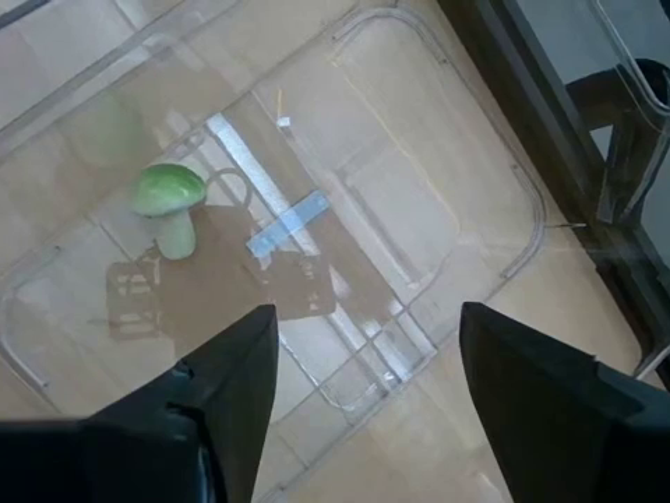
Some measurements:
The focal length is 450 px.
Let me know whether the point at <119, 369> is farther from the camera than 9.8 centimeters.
Yes.
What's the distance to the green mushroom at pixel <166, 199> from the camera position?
16.0 centimeters.
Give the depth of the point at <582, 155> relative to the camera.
22.2 centimeters.
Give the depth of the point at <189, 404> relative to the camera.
6.1 centimeters.
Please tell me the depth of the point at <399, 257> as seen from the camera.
21.5 centimeters.
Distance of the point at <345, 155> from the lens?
20.6 centimeters.
